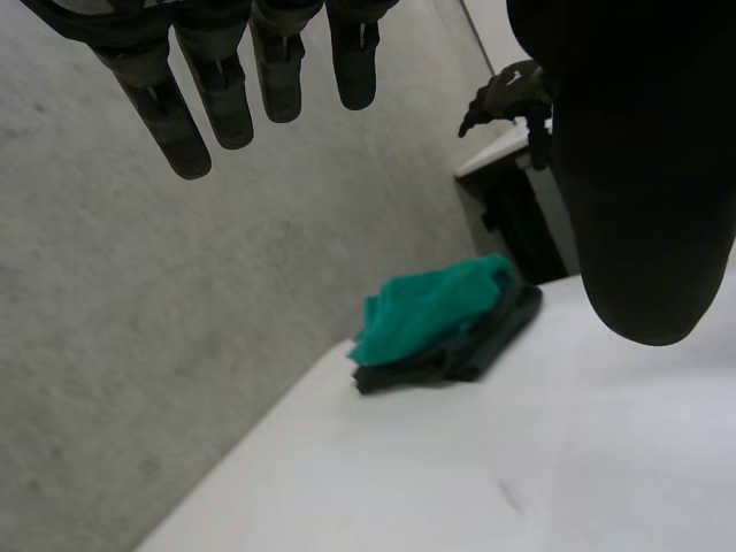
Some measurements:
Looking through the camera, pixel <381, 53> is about 155 cm away.
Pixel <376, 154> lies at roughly 134 cm from the camera.
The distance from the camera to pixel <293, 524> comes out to 47 cm.
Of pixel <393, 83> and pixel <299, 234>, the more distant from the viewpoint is pixel <393, 83>.
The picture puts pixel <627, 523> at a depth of 29 cm.
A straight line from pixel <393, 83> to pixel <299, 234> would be 84 cm long.
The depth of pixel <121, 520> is 59 cm.
